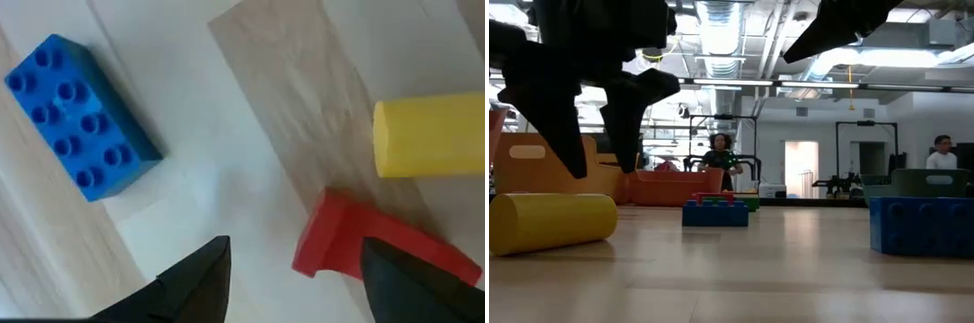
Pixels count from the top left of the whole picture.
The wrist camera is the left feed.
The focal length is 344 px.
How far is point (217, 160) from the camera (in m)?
0.16
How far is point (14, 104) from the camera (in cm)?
16.7
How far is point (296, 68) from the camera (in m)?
0.14
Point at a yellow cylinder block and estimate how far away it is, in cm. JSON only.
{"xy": [474, 131], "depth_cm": 11.2}
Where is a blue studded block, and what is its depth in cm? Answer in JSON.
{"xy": [83, 116], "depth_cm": 13.8}
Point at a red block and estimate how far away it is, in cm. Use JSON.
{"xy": [347, 234], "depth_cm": 13.0}
